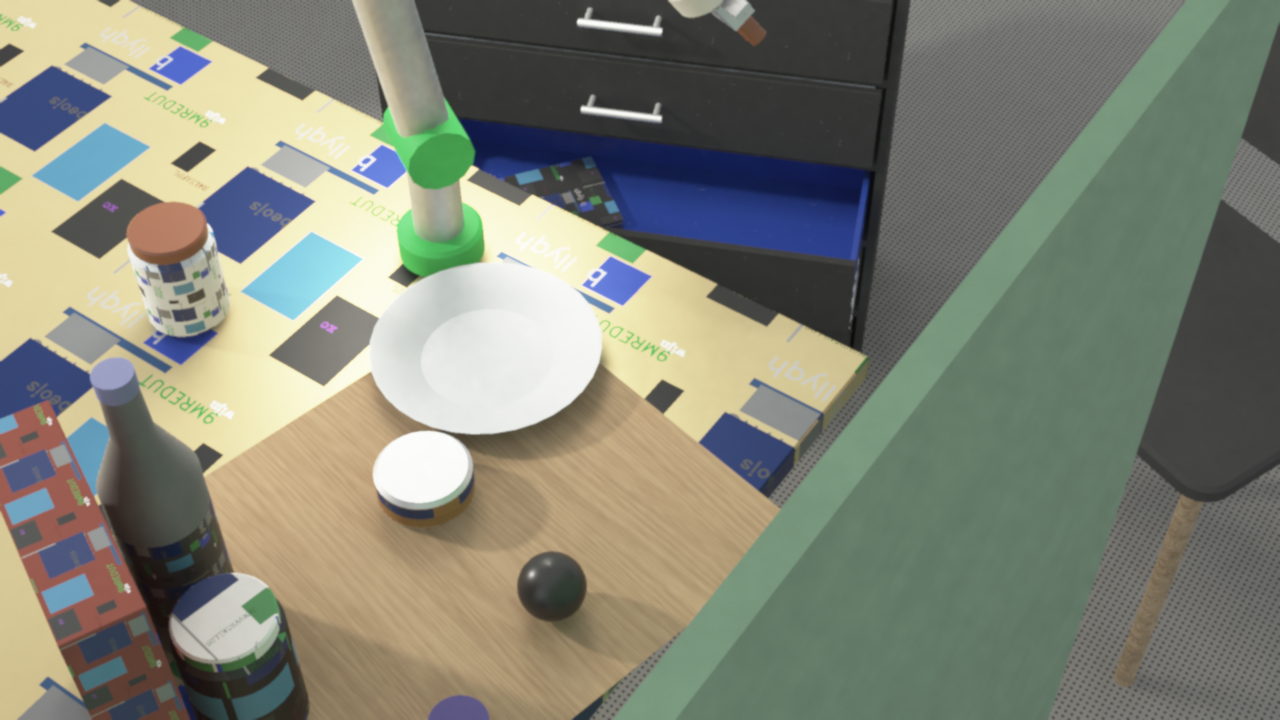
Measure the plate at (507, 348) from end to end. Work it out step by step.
Physical size ≈ 21.3 cm
Endpoints: (369, 348), (601, 348)
Size in pixels = 601 - 369 = 232 px
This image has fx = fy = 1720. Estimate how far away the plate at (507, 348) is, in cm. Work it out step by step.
Distance from the camera = focal length · physical size / size in pixels = 1720 · 21.3 / 232 = 157.9 cm
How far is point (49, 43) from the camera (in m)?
1.920
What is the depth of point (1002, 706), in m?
1.463
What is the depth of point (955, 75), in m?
3.357
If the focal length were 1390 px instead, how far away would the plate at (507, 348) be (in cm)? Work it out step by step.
Distance from the camera = focal length · physical size / size in pixels = 1390 · 21.3 / 232 = 127.6 cm
